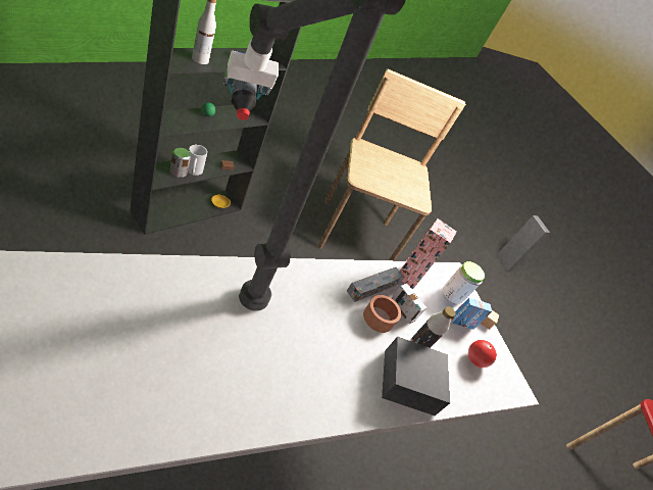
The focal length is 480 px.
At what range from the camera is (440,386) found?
3.829 feet

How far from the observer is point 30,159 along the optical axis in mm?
2197

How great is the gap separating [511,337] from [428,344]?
1509mm

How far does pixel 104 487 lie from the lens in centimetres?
144.9

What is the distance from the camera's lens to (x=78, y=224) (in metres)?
2.055

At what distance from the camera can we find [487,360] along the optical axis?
4.302 feet

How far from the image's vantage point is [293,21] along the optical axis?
35.06 inches

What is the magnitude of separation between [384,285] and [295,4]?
79.8cm

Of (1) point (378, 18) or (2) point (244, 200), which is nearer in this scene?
(1) point (378, 18)

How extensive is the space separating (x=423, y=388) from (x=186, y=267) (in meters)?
0.666

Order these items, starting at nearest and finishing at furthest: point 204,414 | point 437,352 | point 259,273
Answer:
point 204,414
point 259,273
point 437,352

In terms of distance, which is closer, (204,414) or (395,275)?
(204,414)

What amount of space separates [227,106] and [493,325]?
141.8 cm

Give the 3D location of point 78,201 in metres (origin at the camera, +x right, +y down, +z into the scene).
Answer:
(-1.117, -0.195, 2.135)

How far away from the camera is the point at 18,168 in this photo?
7.016 ft

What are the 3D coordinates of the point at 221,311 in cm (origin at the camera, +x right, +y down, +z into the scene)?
(-25.8, 16.5, 117.4)

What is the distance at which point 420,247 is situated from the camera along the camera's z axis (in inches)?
54.60
